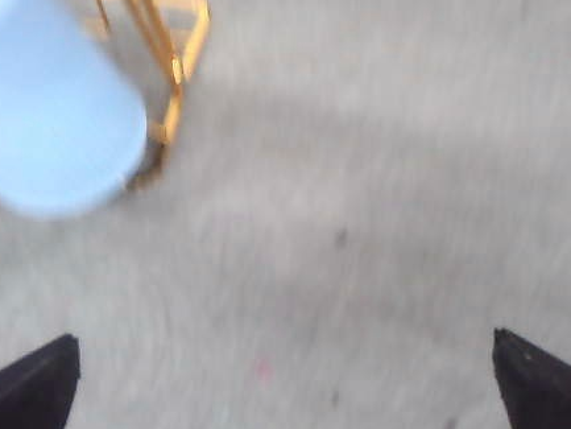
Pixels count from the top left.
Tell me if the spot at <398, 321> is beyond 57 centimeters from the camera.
Nope

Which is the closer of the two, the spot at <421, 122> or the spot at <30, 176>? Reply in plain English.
Of the spot at <30, 176> and the spot at <421, 122>, the one nearer the lens is the spot at <30, 176>.

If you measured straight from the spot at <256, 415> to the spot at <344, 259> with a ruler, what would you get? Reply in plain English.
The distance separating the spot at <256, 415> and the spot at <344, 259> is roughly 8.8 centimeters.

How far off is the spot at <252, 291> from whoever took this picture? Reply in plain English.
The spot at <252, 291> lies at roughly 30.4 centimeters from the camera.

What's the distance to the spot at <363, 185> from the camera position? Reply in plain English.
The distance between the lens and the spot at <363, 185> is 32.1 centimeters.

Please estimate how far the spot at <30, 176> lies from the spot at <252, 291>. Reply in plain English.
The spot at <252, 291> lies at a distance from the spot at <30, 176> of about 11.8 centimeters.

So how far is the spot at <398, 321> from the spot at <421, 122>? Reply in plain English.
Straight-line distance, the spot at <398, 321> to the spot at <421, 122>: 11.3 centimeters.

